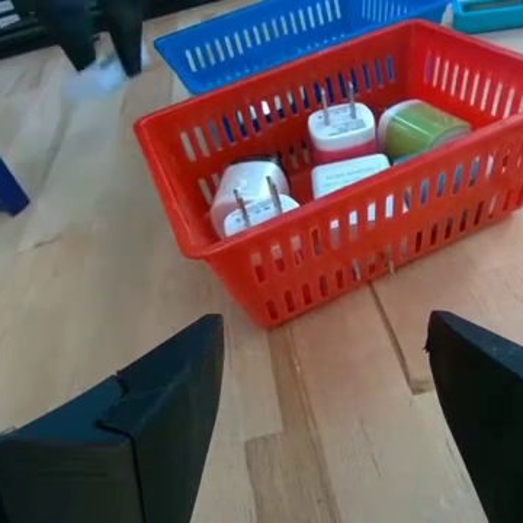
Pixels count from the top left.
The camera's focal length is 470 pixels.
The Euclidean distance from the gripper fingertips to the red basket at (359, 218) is 6.1 centimeters.
